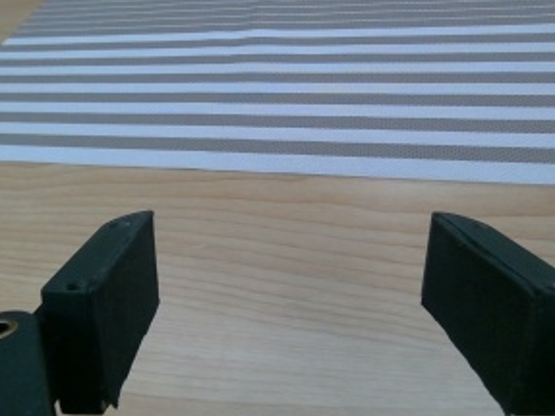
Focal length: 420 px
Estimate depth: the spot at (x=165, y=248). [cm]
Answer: Roughly 20.6 centimeters
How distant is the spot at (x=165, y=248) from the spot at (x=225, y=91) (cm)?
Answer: Roughly 12.5 centimeters
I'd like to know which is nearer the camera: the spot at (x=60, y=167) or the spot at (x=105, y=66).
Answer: The spot at (x=60, y=167)
